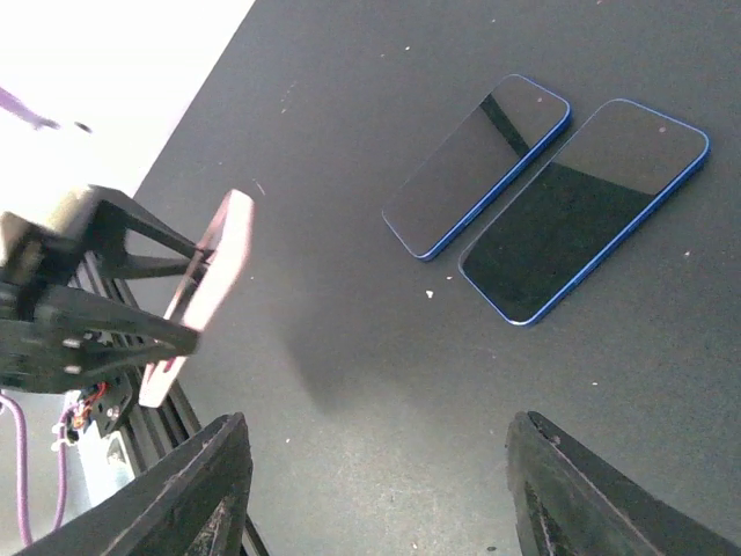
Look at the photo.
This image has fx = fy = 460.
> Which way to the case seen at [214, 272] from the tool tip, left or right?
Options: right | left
left
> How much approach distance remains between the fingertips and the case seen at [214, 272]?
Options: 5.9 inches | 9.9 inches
5.9 inches
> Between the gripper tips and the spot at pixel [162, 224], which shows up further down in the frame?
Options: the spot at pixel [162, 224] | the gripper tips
the gripper tips
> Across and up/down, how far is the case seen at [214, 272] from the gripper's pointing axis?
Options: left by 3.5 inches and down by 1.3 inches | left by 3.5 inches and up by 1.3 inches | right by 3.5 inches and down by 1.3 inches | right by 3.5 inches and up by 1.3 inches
left by 3.5 inches and down by 1.3 inches
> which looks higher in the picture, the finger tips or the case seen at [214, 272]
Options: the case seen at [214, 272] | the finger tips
the case seen at [214, 272]
